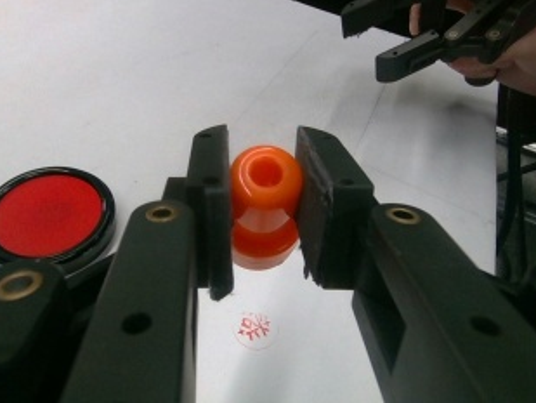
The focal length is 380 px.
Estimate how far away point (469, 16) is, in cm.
24.1
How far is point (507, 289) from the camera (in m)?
0.066
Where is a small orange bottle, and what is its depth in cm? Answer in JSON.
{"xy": [264, 169], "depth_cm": 9.9}
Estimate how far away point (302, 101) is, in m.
0.325
